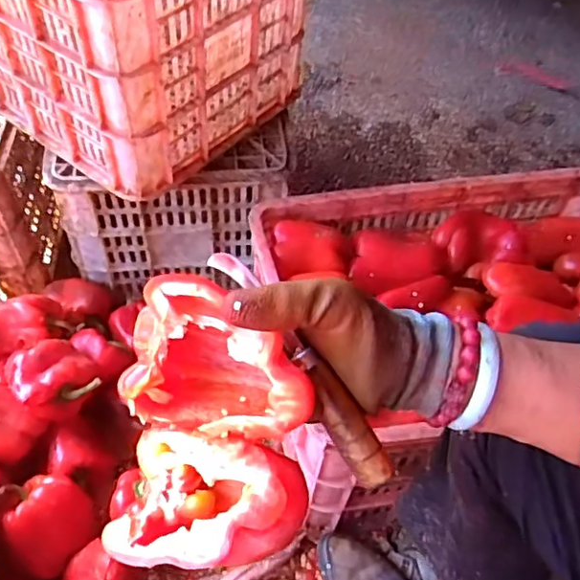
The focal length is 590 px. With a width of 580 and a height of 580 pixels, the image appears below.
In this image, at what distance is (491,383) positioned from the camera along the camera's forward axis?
36.6cm

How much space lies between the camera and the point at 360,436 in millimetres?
365

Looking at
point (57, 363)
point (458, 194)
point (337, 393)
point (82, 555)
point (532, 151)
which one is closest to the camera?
point (337, 393)

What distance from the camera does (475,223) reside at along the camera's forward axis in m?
0.82

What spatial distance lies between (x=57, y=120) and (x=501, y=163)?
946mm

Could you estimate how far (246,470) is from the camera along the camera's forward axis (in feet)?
1.12

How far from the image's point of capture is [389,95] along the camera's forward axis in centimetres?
146.5

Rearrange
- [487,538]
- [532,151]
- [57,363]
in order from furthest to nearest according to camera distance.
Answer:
[532,151] > [57,363] > [487,538]

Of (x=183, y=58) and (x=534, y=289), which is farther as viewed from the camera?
(x=534, y=289)

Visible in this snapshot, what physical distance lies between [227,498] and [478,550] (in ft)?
0.84

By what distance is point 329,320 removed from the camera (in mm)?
344

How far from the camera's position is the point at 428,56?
157.6 centimetres

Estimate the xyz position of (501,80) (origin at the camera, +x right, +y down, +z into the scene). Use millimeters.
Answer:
(510, -506, 1496)

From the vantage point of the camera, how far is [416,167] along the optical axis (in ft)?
4.30

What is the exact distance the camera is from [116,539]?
34.7 cm

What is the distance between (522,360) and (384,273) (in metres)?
0.40

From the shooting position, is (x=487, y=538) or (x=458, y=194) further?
(x=458, y=194)

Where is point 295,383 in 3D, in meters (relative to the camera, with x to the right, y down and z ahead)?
(0.003, 0.055, 0.344)

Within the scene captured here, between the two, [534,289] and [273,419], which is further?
[534,289]

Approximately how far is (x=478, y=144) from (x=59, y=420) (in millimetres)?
1062

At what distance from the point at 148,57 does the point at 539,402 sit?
1.647 ft

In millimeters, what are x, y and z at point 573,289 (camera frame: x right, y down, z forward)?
(368, 1, 793)

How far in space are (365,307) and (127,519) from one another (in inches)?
7.70
